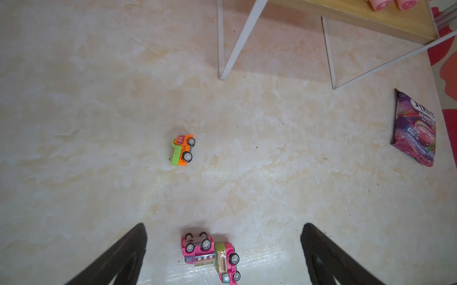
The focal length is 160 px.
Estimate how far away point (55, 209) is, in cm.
20.9
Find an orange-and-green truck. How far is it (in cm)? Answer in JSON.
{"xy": [182, 150], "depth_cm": 24.2}
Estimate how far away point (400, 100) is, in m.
0.434
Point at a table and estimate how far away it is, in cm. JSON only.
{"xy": [74, 123], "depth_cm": 23.1}
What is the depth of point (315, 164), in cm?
33.5
